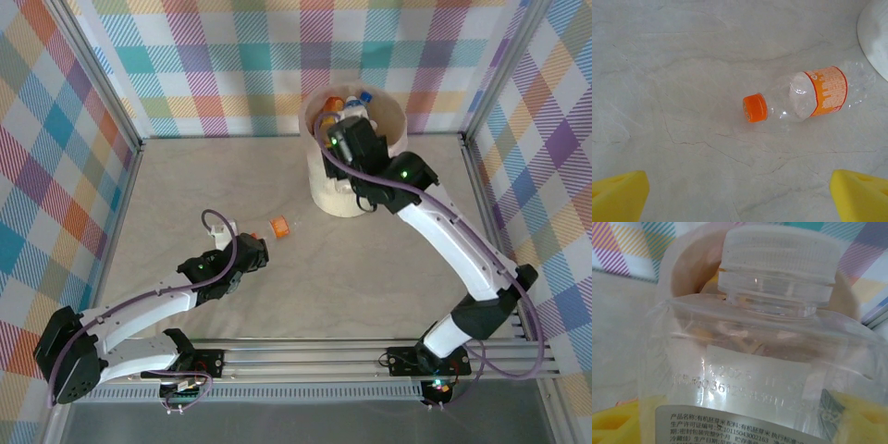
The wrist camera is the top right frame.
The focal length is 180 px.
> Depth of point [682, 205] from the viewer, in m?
From the viewpoint of this photo, point [682, 205] is 0.185 m away.
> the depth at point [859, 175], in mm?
Point [859, 175] appears at a camera distance of 82 mm.
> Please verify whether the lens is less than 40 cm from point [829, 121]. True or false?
true
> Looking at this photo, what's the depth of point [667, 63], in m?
The camera is separated from point [667, 63] by 0.239 m.
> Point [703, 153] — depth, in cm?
The depth of point [703, 153] is 20.7 cm.
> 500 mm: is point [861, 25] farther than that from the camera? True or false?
false
